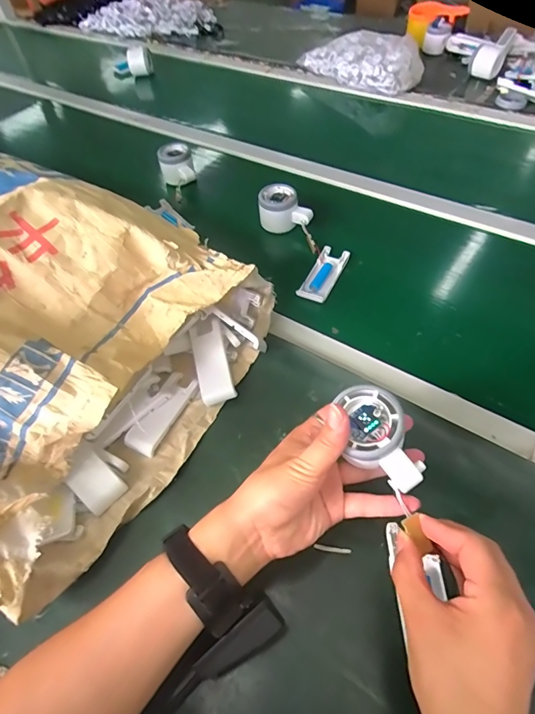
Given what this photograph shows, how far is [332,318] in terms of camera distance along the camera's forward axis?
57.2cm

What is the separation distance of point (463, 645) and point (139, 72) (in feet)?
4.520

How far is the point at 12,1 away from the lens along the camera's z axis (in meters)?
1.551

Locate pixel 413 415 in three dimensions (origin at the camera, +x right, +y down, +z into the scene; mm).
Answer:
(155, 61, 447)

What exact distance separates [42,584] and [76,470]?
99 millimetres

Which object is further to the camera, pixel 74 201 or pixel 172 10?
pixel 172 10

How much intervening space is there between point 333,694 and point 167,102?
4.603 ft

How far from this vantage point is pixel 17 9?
159.7cm

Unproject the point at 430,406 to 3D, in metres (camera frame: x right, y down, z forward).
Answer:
(0.177, 0.054, 0.457)

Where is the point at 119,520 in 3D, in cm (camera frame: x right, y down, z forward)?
(-13.9, 15.3, 39.7)

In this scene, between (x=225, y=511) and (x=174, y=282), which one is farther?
(x=174, y=282)

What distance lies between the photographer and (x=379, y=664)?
32.8 centimetres

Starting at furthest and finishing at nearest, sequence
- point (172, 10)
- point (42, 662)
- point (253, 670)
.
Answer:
point (172, 10)
point (253, 670)
point (42, 662)

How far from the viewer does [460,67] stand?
3.384ft

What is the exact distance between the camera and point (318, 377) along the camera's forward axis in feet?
1.621

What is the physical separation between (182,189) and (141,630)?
2.284 ft

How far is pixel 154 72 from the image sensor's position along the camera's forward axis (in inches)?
45.53

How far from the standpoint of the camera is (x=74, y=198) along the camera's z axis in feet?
1.351

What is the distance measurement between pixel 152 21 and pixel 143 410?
1484 millimetres

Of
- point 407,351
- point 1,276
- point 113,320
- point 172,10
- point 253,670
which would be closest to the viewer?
point 253,670

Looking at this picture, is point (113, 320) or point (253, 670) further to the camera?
point (113, 320)

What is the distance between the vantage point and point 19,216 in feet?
1.290

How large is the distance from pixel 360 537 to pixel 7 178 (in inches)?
19.16
